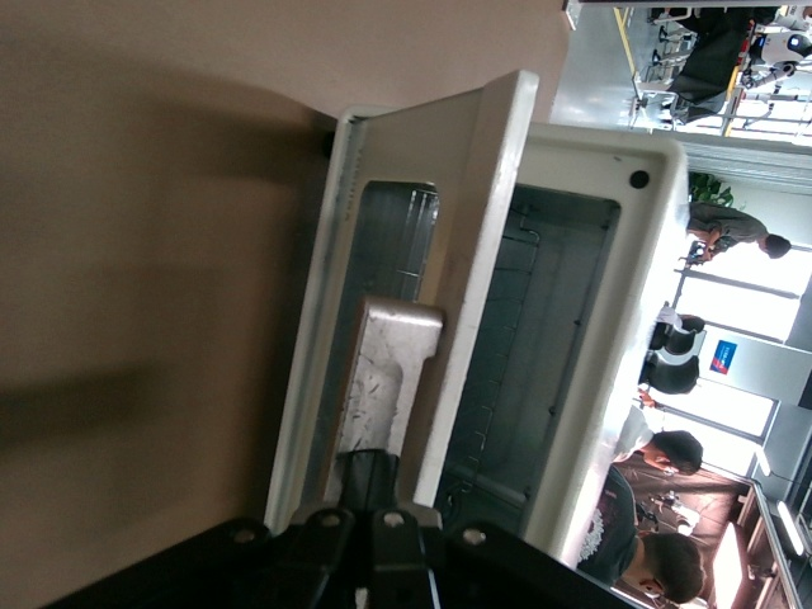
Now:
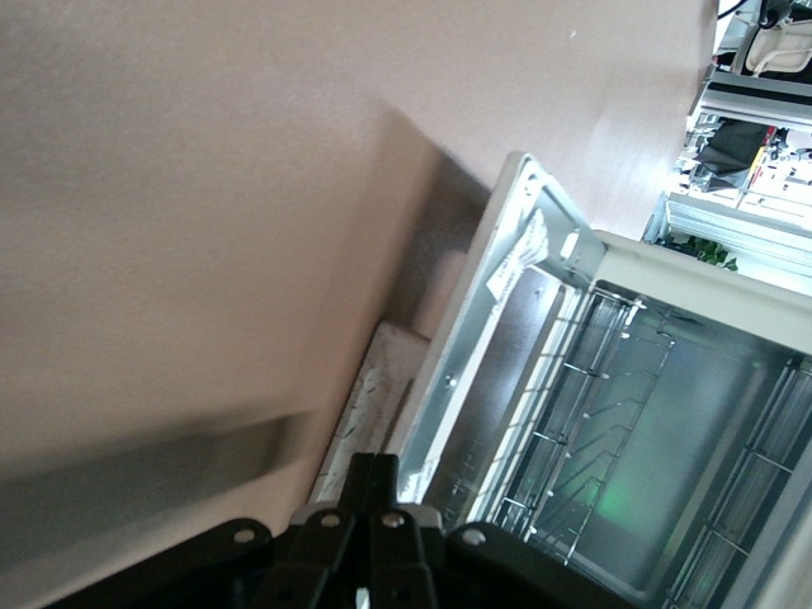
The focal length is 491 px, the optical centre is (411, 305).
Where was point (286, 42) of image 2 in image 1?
out of view
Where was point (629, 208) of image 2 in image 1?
hidden
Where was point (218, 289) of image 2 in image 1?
out of view
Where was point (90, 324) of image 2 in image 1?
out of view
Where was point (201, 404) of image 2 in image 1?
out of view
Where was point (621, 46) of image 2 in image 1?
out of view
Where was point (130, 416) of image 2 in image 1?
out of view
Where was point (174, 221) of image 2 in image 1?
out of view
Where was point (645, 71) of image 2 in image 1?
out of view
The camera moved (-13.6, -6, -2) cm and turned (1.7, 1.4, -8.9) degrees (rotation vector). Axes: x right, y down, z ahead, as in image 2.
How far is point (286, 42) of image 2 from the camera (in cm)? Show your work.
In image 1: out of view, so can't triangulate
Depth ≈ 11.4 cm
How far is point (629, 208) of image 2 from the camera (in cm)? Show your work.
In image 1: hidden, so can't triangulate
Depth ≈ 53.8 cm
